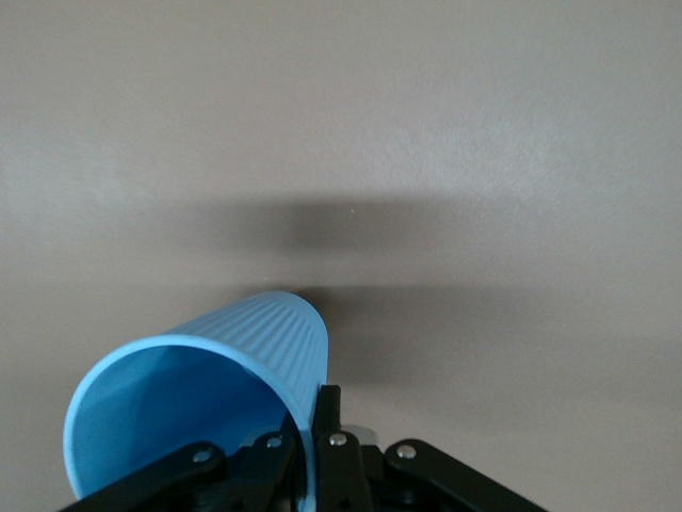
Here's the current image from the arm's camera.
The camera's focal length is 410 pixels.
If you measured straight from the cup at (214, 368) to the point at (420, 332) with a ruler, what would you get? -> 0.110 metres.
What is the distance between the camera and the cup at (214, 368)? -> 0.192 metres.
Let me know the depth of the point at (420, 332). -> 0.229 metres.
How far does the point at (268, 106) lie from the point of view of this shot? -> 0.224 metres.
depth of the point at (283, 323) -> 0.163 metres.
